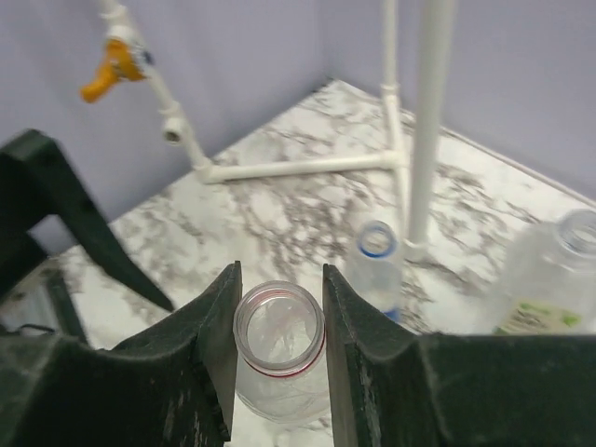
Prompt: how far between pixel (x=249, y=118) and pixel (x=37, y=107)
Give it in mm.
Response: 398 millimeters

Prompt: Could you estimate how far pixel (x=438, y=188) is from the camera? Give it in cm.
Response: 61.3 centimeters

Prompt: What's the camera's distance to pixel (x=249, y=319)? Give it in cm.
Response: 12.4 centimeters

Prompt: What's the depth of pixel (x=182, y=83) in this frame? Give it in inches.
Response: 26.8 inches

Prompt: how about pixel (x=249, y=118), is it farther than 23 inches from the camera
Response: yes

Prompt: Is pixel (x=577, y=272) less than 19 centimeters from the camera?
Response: no

